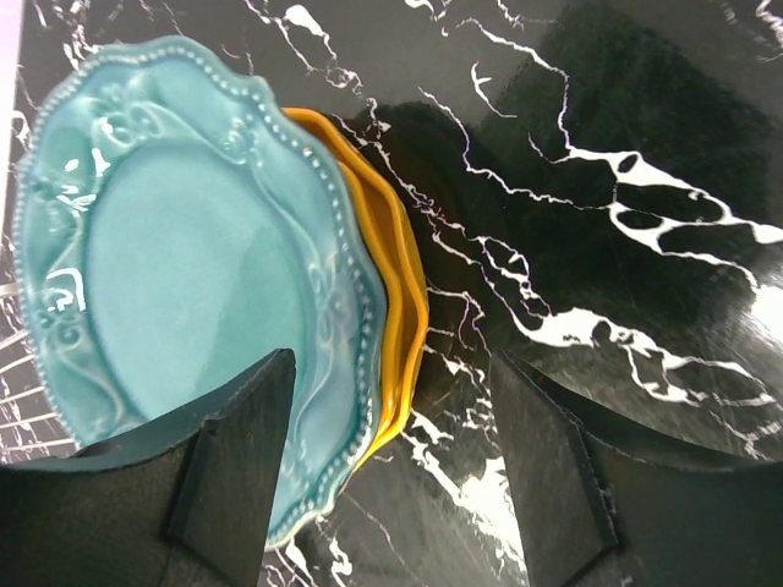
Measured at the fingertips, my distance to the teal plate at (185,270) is 10.5 cm.
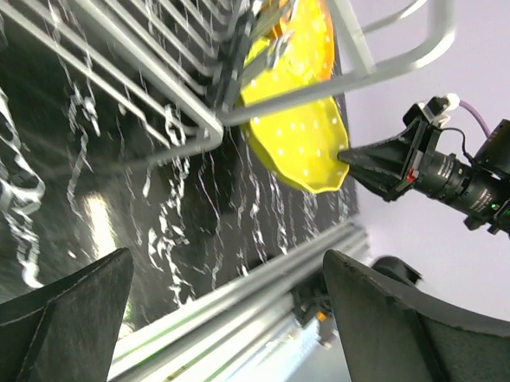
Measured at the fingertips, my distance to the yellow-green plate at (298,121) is 30.3 cm.
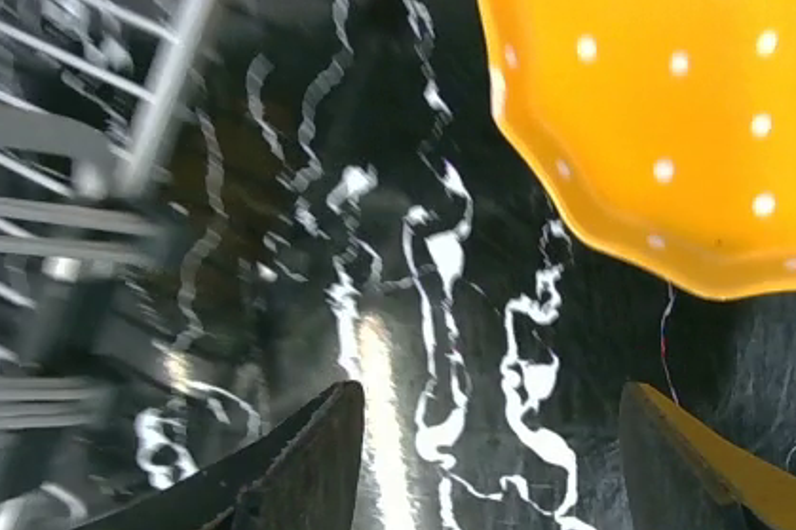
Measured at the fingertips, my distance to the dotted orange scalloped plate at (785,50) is 18.6 cm.
